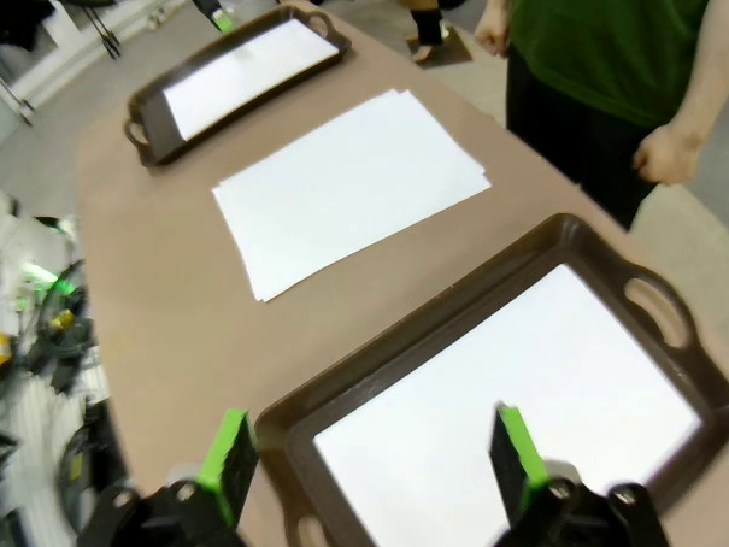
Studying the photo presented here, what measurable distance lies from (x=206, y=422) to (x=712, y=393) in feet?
1.647

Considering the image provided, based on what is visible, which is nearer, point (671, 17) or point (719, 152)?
point (671, 17)

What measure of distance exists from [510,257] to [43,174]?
346.7cm

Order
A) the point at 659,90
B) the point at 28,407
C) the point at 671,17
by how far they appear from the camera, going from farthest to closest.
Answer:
the point at 28,407 → the point at 659,90 → the point at 671,17

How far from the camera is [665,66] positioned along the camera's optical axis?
0.439 metres

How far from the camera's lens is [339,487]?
0.350m

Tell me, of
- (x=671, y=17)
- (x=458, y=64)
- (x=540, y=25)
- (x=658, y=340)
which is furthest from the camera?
(x=458, y=64)

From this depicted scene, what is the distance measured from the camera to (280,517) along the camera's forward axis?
1.160 feet

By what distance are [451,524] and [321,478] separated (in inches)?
4.77

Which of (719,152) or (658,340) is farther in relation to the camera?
(719,152)

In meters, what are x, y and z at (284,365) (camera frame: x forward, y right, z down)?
(0.428, -0.080, 0.093)

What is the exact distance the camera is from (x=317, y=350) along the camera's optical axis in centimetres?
42.8

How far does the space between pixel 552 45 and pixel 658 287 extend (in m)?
0.410

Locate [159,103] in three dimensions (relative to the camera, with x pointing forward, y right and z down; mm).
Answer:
(743, -400, -335)

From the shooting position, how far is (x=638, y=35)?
43.3 cm

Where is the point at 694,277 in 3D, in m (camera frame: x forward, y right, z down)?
(1.168, 1.109, 0.006)

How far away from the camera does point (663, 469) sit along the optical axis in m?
0.286

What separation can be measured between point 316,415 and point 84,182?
25.47 inches

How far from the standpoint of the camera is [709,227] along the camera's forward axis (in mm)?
1230

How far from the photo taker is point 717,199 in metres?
1.272

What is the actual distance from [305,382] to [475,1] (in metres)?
2.621

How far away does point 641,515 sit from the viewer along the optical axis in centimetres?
6.9

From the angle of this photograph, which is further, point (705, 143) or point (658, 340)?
point (705, 143)
